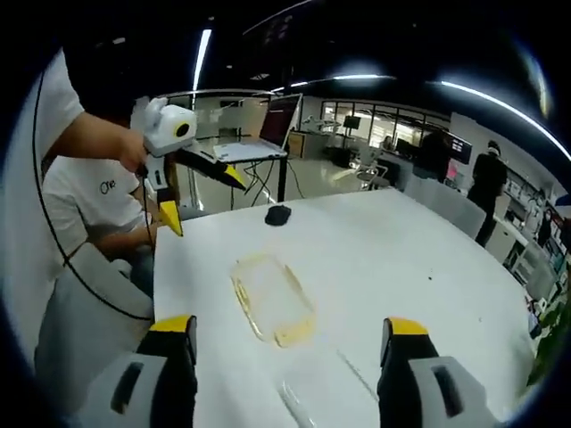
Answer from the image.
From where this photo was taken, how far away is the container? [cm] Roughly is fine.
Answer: 32
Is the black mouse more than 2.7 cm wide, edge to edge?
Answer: yes
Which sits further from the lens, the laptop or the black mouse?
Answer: laptop
